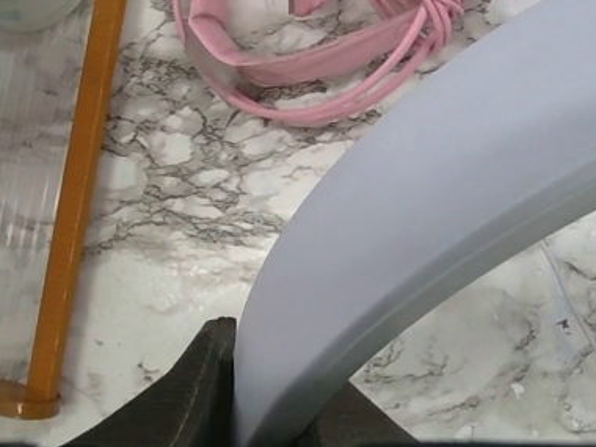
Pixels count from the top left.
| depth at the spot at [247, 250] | 39.7 centimetres |
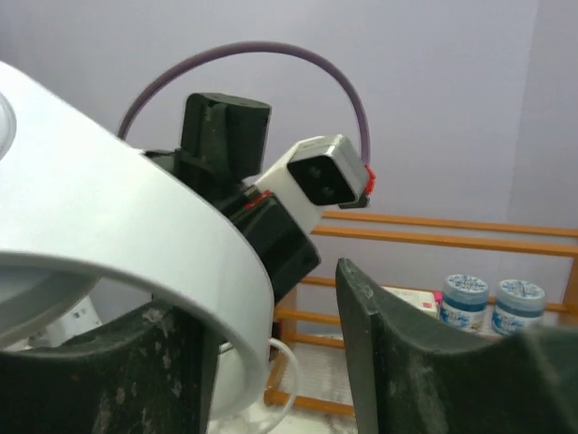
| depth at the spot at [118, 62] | 70.4 centimetres |
